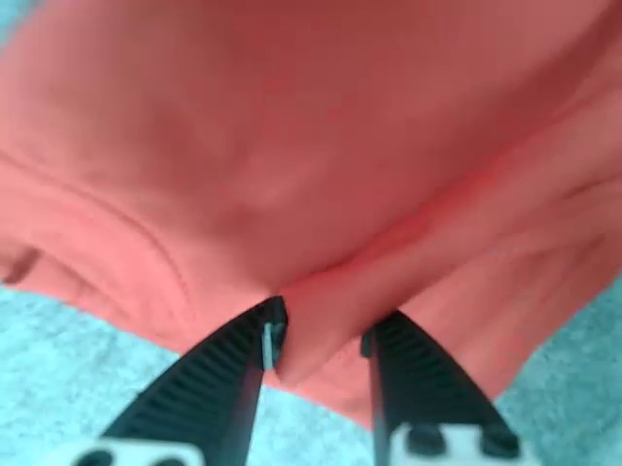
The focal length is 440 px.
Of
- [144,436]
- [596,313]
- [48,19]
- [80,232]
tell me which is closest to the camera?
[144,436]

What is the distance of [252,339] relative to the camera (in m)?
0.110

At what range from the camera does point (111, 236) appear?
0.435ft

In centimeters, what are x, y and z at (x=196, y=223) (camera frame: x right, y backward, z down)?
(-3.4, -13.4, -0.3)

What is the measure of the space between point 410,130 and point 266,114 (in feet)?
0.136

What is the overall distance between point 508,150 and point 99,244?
0.125 m

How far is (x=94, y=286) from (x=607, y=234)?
16.3 centimetres

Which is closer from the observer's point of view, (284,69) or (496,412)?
(496,412)

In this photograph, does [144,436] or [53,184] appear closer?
[144,436]

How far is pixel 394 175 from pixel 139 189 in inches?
2.97

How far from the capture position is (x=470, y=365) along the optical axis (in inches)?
6.22

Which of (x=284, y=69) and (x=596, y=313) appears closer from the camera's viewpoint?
(x=284, y=69)

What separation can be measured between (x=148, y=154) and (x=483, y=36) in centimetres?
9.7

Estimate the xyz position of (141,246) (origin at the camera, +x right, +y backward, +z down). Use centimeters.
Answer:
(-5.1, -13.4, 0.4)

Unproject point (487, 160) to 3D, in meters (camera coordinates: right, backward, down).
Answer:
(0.053, -0.132, -0.022)

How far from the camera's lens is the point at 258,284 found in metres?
0.143

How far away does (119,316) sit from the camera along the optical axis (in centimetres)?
14.5

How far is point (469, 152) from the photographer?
0.428ft

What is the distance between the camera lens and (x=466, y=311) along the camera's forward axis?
5.97 inches

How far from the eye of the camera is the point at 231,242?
0.450ft

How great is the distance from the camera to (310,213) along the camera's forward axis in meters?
0.135

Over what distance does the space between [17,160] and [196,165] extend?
0.048 metres

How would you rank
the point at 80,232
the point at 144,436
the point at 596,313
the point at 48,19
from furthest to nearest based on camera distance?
1. the point at 596,313
2. the point at 80,232
3. the point at 48,19
4. the point at 144,436
